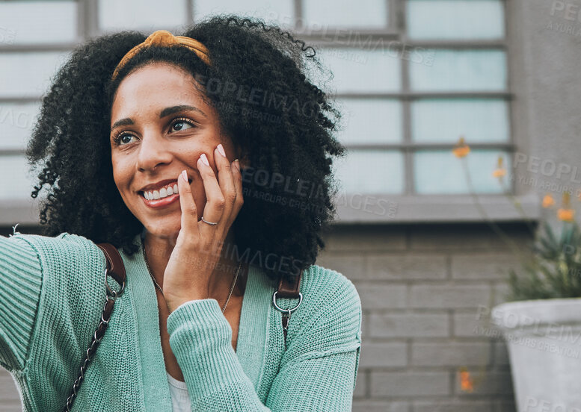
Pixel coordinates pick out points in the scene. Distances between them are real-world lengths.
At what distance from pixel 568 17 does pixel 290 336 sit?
3.22 m

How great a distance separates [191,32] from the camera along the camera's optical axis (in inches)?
70.9

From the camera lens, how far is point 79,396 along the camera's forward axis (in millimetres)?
1420

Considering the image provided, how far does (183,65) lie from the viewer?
1.65 meters

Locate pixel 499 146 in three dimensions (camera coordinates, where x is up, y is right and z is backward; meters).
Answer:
(0.28, 0.98, -4.30)

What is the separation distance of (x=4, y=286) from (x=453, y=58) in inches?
137

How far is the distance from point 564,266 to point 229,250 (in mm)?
2164

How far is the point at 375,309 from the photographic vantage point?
3950mm

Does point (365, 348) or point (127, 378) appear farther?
point (365, 348)

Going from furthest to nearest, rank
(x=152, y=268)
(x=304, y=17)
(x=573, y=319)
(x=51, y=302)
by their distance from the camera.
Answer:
(x=304, y=17), (x=573, y=319), (x=152, y=268), (x=51, y=302)

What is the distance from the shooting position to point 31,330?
1307mm

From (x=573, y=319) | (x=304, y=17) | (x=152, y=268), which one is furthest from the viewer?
(x=304, y=17)

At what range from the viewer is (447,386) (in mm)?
3917

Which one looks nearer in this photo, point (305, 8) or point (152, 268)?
point (152, 268)

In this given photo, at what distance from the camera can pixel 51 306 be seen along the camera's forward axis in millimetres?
1337

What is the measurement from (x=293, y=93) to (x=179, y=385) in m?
0.68

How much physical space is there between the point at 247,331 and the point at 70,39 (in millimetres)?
3013

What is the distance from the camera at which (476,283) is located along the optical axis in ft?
13.2

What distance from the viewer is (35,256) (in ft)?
4.36

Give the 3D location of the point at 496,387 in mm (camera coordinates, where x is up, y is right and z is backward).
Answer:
(-818, 915, -3945)

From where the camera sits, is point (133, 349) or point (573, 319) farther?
point (573, 319)

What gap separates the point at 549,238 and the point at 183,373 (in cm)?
271

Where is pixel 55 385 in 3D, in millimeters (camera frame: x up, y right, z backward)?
(-299, -390, -1404)
